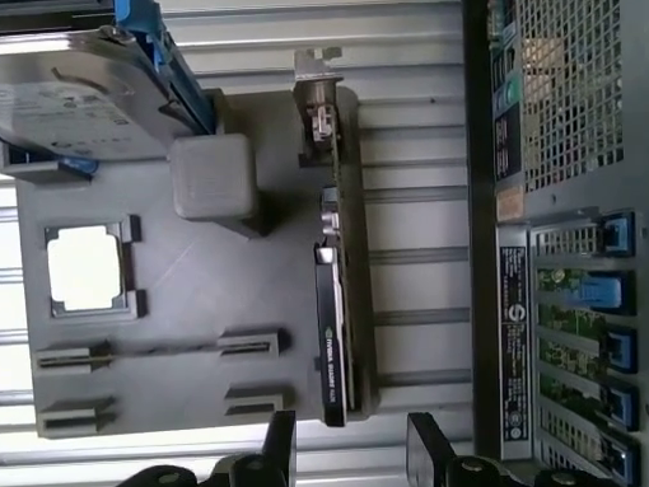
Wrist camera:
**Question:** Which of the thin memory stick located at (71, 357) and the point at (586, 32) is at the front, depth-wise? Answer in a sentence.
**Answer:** The point at (586, 32) is closer to the camera.

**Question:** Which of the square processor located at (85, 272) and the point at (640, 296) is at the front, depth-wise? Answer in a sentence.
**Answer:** The point at (640, 296) is closer to the camera.

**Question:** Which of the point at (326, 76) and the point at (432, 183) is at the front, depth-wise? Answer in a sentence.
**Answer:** The point at (326, 76) is closer to the camera.

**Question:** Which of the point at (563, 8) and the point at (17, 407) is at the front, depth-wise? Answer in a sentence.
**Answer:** The point at (563, 8) is closer to the camera.

